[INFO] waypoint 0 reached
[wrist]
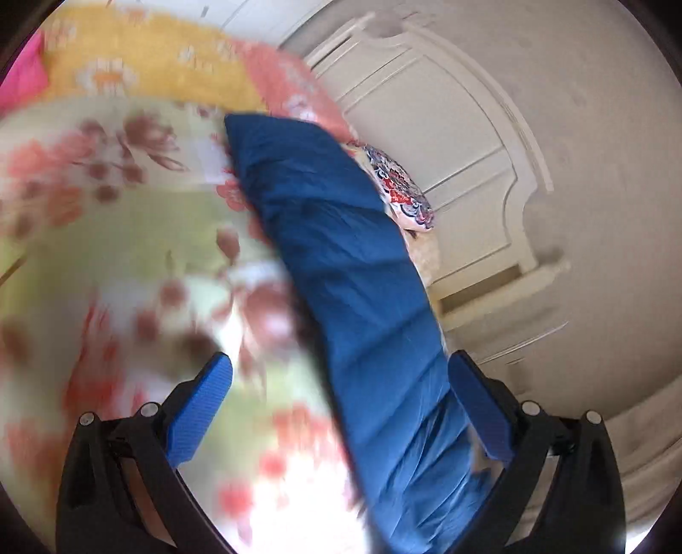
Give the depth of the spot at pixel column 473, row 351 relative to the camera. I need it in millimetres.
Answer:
936
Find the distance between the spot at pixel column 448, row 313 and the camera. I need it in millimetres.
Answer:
954
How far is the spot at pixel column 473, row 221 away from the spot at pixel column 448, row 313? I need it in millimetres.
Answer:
365
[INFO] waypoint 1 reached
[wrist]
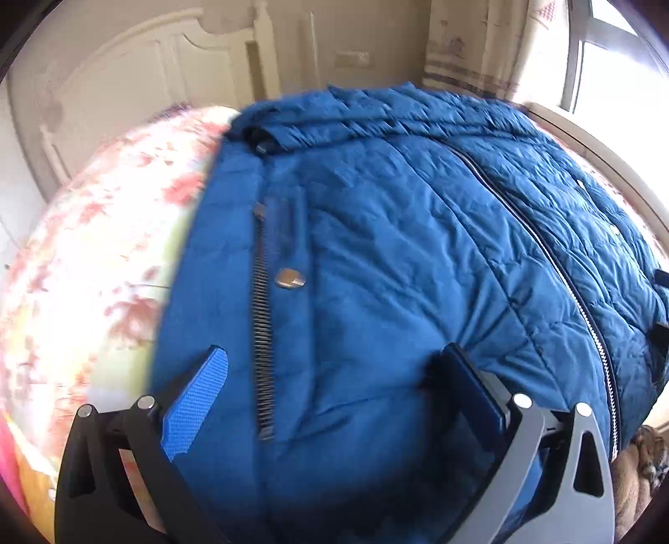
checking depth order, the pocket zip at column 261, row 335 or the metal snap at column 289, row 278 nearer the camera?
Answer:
pocket zip
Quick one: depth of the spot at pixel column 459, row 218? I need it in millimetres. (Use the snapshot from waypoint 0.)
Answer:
879
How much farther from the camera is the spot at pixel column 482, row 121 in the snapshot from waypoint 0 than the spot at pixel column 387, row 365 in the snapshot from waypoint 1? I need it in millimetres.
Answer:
645
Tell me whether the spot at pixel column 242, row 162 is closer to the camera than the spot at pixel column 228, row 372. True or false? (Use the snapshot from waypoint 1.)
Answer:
False
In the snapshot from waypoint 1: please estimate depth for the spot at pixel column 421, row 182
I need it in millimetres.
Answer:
182
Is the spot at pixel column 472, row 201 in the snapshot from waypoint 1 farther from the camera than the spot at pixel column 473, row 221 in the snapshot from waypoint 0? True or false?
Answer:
False
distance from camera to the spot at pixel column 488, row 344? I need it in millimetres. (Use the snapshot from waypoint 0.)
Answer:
907
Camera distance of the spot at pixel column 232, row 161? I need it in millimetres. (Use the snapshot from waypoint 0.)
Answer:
203
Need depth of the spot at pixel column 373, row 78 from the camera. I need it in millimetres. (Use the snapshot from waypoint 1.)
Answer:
939
